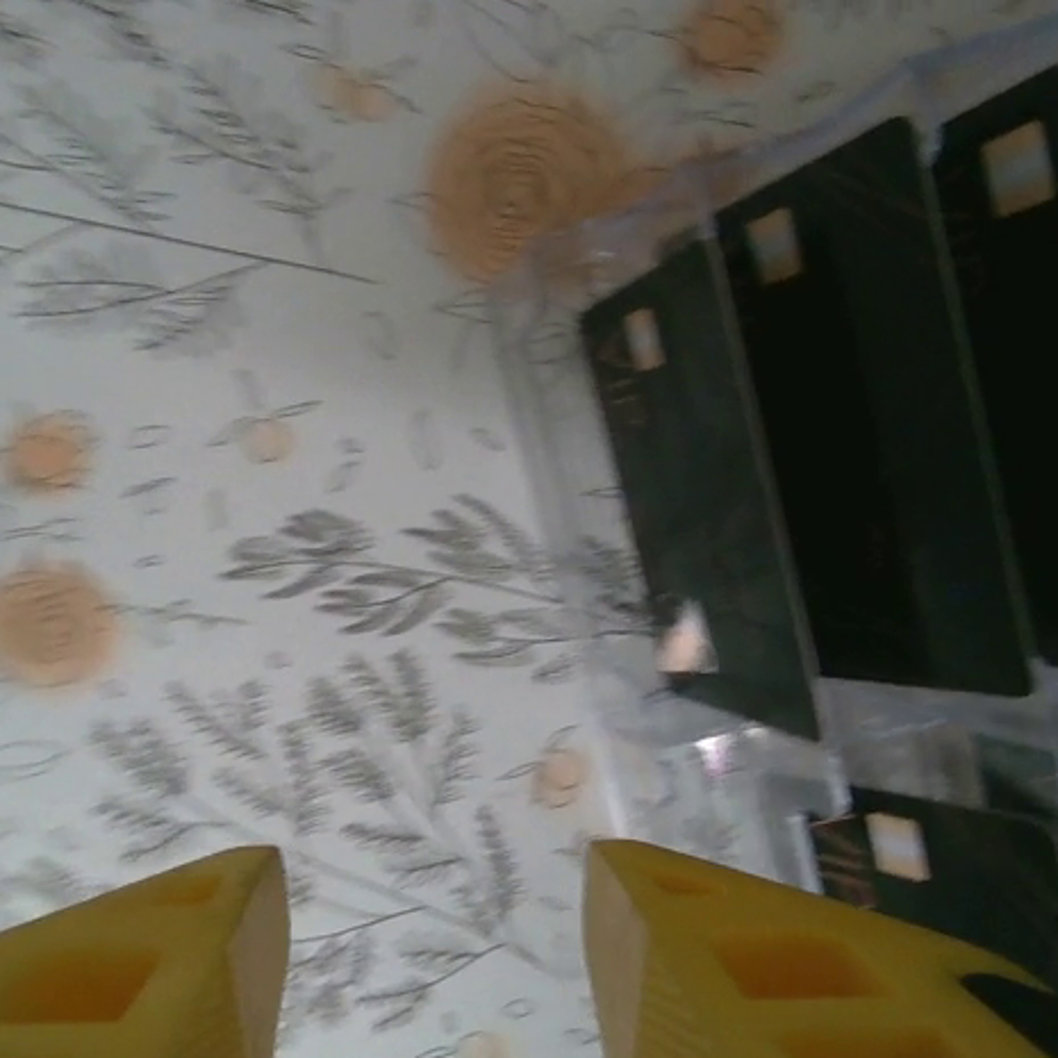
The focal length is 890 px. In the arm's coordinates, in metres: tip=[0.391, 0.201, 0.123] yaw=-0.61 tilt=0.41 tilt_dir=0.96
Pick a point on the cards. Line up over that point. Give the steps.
Cards: pixel (874, 410)
Going straight down, the gripper lands at: (429, 693)
Gap right in the image: about 0.068 m
Gap up in the image: about 0.054 m
Image right, in the arm's axes = (cos(yaw), sin(yaw)) = (cos(-0.61), sin(-0.61)) = (0.820, -0.573)
Image up, in the arm's axes = (-sin(yaw), cos(yaw)) = (0.573, 0.820)
Move = gap right * image right + gap up * image up = 0.068 * (0.820, -0.573) + 0.054 * (0.573, 0.820) = (0.087, 0.005) m
New position = tip + move = (0.391, 0.201) + (0.087, 0.005) = (0.478, 0.206) m
Distance to move = sqrt(0.087^2 + 0.005^2) = 0.087 m
Lined up already (within 0.02 m)? 0.087 >= 0.02, so no
